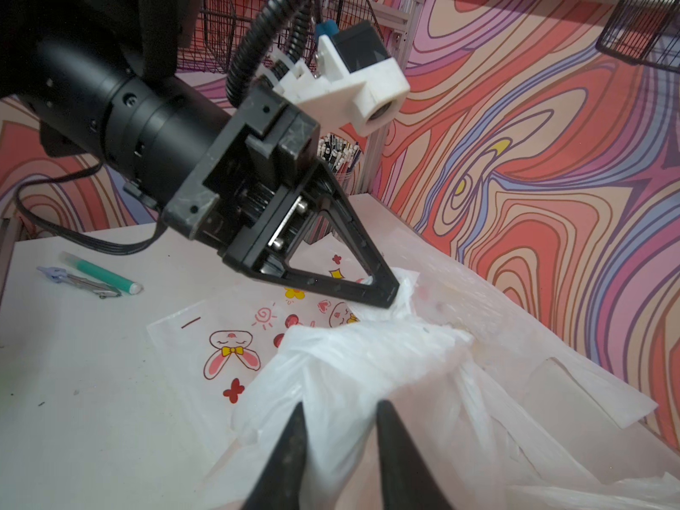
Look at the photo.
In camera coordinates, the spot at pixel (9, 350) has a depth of 0.32 meters.
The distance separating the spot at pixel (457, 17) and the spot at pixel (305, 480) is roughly 0.74 meters.
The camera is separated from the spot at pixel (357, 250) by 0.17 meters.
